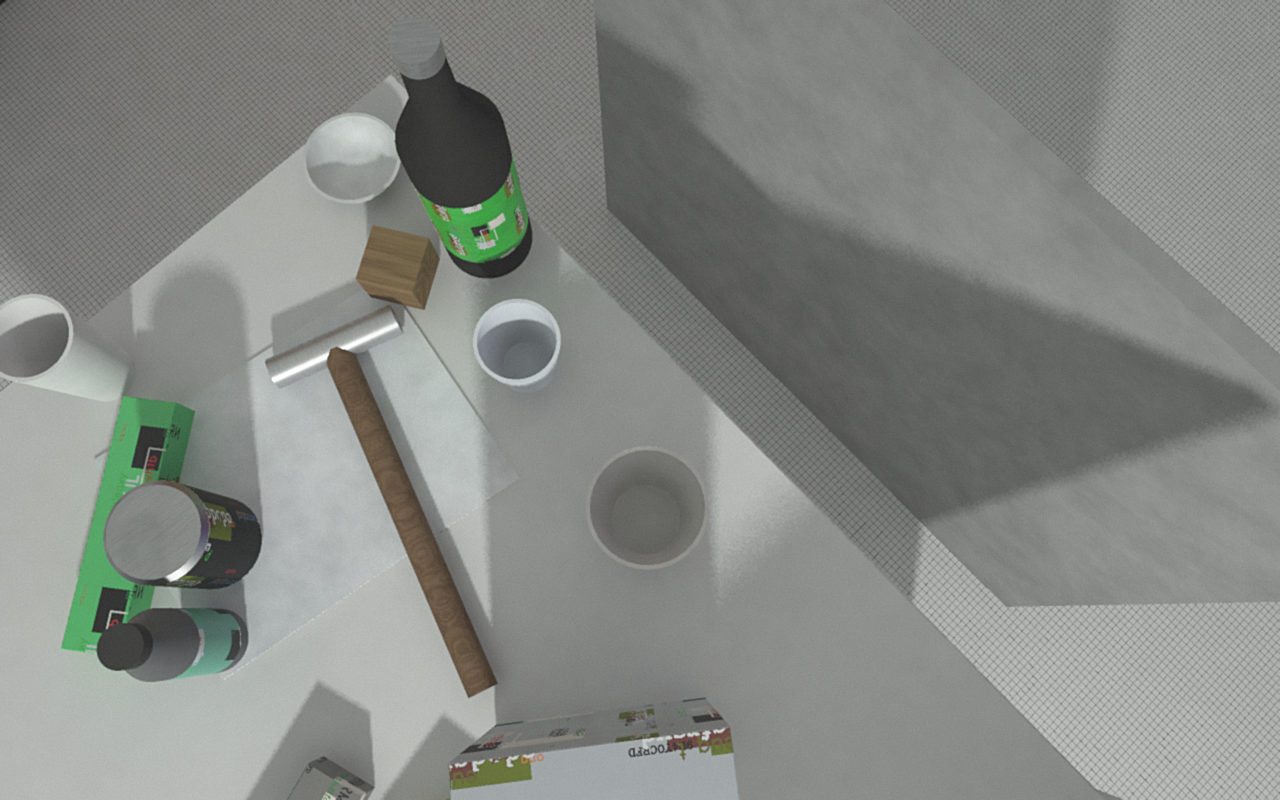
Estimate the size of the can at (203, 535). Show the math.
Real span ≈ 11.6 cm
Edges: (104, 530), (261, 539)
Span in pixels = √((261 - 104)² + (539 - 530)²) = 157 px
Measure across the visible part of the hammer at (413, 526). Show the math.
Real span ≈ 31.4 cm
Edges: (327, 332), (486, 689)
Span in pixels = √((486 - 327)² + (689 - 332)²) = 391 px
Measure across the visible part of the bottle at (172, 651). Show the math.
Real span ≈ 4.8 cm
Edges: (172, 608), (172, 679)
Span in pixels = 679 - 608 = 71 px
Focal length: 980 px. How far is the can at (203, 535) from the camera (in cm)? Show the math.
Depth = focal length × real span / span in pixels = 980 × 11.6 / 157 = 72.4 cm
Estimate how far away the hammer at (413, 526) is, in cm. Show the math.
Depth = focal length × real span / span in pixels = 980 × 31.4 / 391 = 78.7 cm
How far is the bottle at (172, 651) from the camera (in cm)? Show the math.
Depth = focal length × real span / span in pixels = 980 × 4.8 / 71 = 66.3 cm
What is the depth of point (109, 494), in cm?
76.7
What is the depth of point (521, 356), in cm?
82.8
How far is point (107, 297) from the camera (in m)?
1.60
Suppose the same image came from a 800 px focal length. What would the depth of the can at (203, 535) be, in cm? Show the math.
Depth = focal length × real span / span in pixels = 800 × 11.6 / 157 = 59.1 cm
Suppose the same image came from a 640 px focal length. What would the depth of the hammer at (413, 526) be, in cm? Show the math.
Depth = focal length × real span / span in pixels = 640 × 31.4 / 391 = 51.4 cm
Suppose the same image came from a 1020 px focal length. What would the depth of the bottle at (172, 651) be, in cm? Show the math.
Depth = focal length × real span / span in pixels = 1020 × 4.8 / 71 = 69.0 cm
